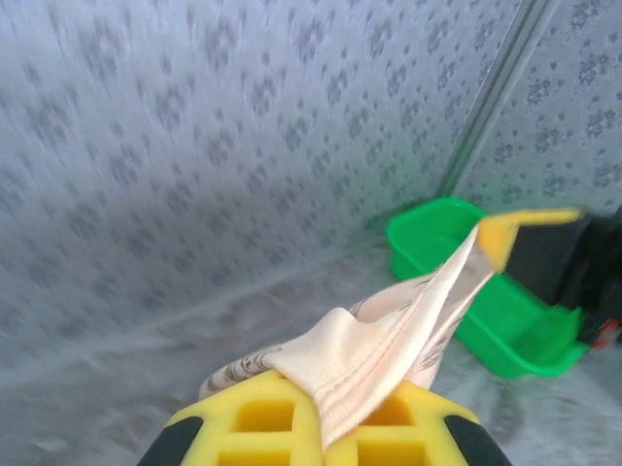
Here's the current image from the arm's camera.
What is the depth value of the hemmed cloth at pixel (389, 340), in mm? 82
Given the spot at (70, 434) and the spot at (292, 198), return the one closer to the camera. spot at (70, 434)
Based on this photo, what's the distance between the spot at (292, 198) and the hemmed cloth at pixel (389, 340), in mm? 565
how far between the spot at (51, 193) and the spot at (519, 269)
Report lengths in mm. 456
